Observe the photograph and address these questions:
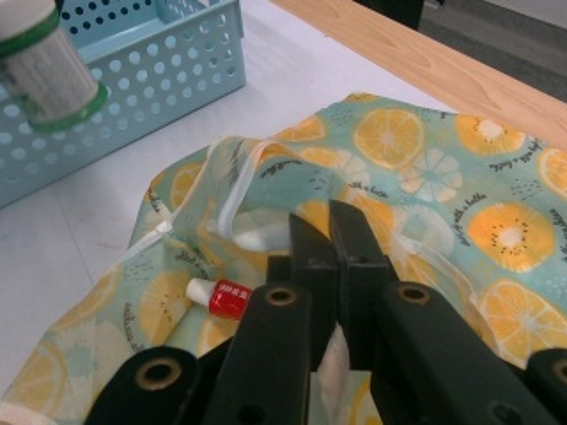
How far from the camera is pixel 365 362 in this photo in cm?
8.2

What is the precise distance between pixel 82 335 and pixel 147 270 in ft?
0.145

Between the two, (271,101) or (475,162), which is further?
(271,101)

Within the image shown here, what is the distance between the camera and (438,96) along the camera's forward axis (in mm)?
357

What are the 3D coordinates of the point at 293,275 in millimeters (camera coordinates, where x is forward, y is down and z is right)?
(88, 14, 2)

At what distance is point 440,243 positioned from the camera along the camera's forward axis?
237 millimetres

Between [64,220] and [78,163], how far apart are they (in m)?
0.052

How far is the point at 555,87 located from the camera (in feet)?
4.159

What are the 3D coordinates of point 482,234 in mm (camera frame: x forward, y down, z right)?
(238, 14, 125)

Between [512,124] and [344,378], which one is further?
[512,124]

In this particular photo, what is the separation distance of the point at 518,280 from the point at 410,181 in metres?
0.092

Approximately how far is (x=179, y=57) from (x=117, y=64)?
0.048 meters

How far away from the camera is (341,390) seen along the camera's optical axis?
79 millimetres

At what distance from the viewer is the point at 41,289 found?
25.3 cm

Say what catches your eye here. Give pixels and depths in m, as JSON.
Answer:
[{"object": "lemon-print bag", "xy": [465, 220], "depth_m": 0.246}]

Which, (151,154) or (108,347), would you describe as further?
(151,154)

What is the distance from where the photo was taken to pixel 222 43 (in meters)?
0.316

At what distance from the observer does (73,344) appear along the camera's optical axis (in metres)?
0.186
